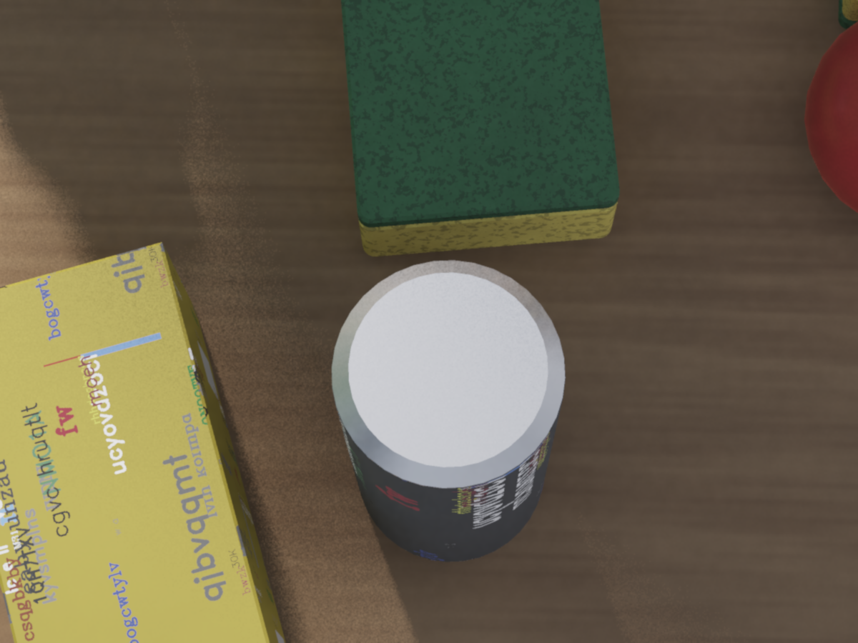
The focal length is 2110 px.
The camera is separated from the spot at pixel (x=462, y=99) by 59.4 cm.
The can located at (x=449, y=406) appears at a camera distance of 47.4 cm.
The distance of the can located at (x=449, y=406) from the spot at pixel (x=71, y=439) is about 11.3 cm.
A string stretched from the spot at pixel (x=328, y=422) to the spot at pixel (x=253, y=356) would measure 2.9 cm.
The camera's distance to the spot at pixel (x=328, y=422) comes out to 61.0 cm.
The camera is separated from the spot at pixel (x=253, y=356) by 61.5 cm.
